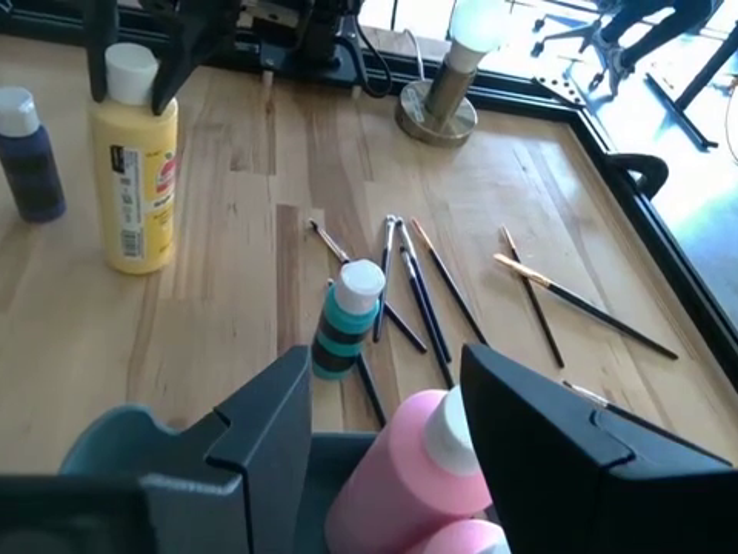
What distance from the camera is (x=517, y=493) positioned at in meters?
0.08

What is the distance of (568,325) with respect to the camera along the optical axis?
0.45 m

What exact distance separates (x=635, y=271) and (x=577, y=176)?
0.15 metres

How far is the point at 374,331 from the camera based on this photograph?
389mm

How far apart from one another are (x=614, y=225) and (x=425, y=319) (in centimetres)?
29.4

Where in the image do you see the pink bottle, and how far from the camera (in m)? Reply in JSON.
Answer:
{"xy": [415, 460], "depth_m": 0.185}

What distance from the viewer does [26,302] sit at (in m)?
0.33

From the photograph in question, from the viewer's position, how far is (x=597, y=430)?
0.226 feet

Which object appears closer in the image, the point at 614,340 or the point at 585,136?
the point at 614,340

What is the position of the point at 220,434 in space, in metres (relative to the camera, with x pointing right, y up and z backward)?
(-0.020, -0.021, -0.065)

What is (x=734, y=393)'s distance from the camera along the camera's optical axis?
45.0cm

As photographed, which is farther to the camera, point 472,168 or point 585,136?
point 585,136

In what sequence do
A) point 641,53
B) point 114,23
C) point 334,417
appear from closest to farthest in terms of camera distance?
point 114,23
point 334,417
point 641,53

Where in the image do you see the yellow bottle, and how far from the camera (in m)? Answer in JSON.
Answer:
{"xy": [136, 174], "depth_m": 0.300}

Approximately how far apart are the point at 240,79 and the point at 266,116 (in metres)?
0.07

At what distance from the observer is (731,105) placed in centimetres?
325.1

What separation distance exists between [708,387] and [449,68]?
1.296 ft

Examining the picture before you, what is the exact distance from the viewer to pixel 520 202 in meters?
0.55

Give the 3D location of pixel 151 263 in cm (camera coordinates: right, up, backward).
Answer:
(-16.2, 1.0, -36.4)
